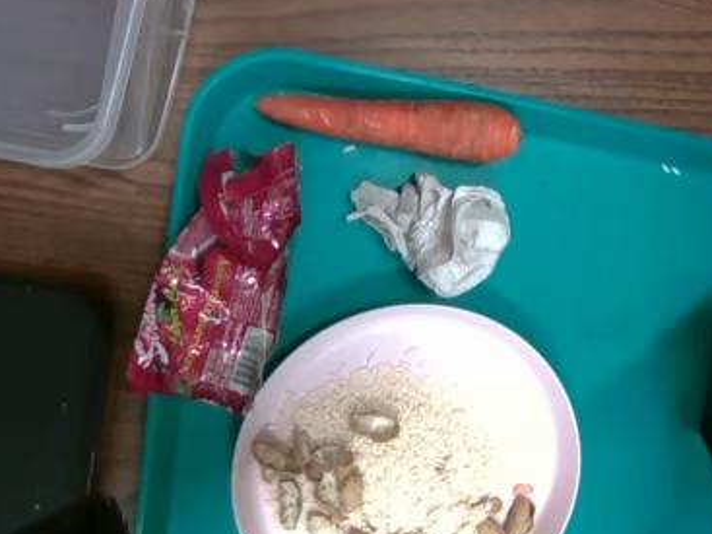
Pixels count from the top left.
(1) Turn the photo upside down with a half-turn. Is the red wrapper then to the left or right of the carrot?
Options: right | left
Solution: right
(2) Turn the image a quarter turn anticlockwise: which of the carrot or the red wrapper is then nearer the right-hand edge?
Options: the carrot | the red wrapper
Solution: the red wrapper
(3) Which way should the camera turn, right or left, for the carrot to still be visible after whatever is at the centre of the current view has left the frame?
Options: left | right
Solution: right
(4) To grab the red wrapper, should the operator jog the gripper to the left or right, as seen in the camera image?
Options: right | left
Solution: left
